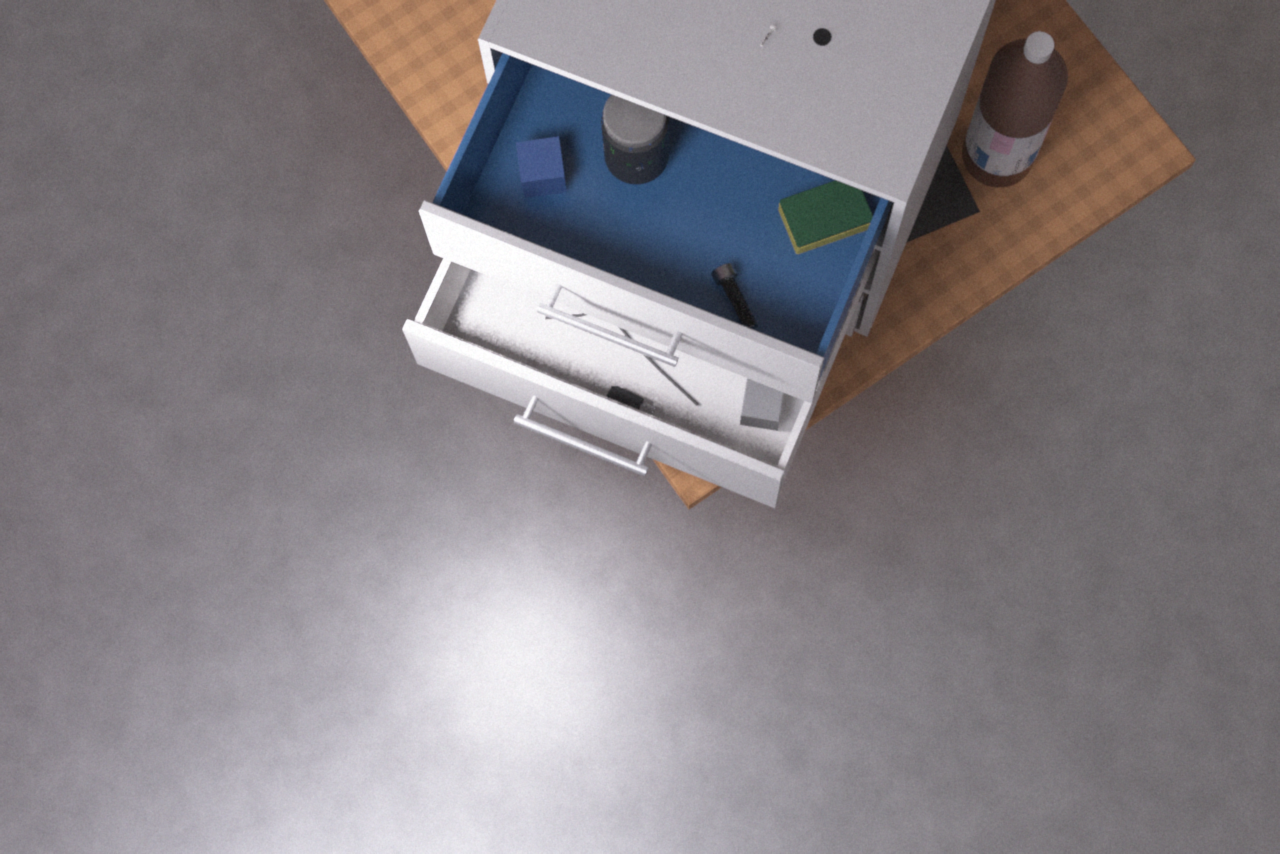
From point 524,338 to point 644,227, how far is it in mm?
214

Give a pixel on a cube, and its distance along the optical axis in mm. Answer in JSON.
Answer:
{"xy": [761, 406], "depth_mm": 2288}

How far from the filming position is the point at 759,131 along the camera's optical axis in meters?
2.106

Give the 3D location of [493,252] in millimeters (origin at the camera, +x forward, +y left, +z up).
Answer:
(2138, 148, 177)

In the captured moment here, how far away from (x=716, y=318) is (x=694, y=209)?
0.208 m

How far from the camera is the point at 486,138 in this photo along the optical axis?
2214 mm

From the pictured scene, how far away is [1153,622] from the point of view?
3.149 m

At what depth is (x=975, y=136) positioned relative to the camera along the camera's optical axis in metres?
2.478

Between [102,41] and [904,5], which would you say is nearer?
[904,5]

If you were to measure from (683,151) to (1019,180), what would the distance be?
0.513 m

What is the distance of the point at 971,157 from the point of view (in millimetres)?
2529

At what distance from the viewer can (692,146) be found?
2256mm

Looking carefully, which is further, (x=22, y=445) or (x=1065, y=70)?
(x=22, y=445)

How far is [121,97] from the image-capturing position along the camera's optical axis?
3395mm

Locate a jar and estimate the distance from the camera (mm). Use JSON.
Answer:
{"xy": [634, 141], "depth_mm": 2136}

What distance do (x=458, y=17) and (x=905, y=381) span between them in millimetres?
990

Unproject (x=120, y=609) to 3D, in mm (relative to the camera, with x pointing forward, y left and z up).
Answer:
(3183, 784, -275)

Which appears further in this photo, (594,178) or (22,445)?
(22,445)

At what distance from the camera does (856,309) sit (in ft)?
7.893
